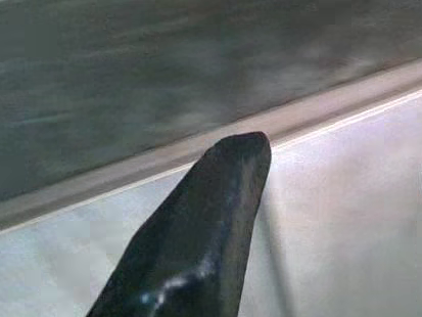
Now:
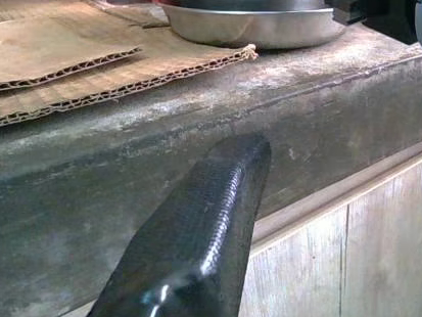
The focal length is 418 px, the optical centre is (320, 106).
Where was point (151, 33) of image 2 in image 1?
out of view
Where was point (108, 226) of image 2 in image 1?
[254, 50]
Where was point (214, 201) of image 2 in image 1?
on the gripper
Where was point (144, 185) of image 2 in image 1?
[293, 6]
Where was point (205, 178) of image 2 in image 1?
on the gripper
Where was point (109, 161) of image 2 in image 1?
out of view
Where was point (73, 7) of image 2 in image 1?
out of view
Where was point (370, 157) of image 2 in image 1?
out of view
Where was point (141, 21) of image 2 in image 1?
out of view
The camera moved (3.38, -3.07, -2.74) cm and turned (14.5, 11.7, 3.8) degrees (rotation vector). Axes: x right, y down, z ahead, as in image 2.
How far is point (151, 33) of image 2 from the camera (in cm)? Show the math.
Match in image 1: out of view, so can't triangulate
Depth: about 31.3 cm
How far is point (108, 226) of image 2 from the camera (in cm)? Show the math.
Match in image 1: (254, 50)
Lens distortion: small
Without the rotation = (254, 50) rotated by (-14.5, -11.7, -3.8) degrees = (162, 164)
Parallax in y = 164 - 226 = -62 px
Pixels from centre = 164 - 106 = 58 px
Depth = (focal length * move down - pixels from centre * move ahead) / parallax = (418 * (-3.07) - 58 * (-2.74)) / (-62) = (-1283.26 - (-158.92)) / (-62) = -1124.34 / (-62) = 18.1 cm
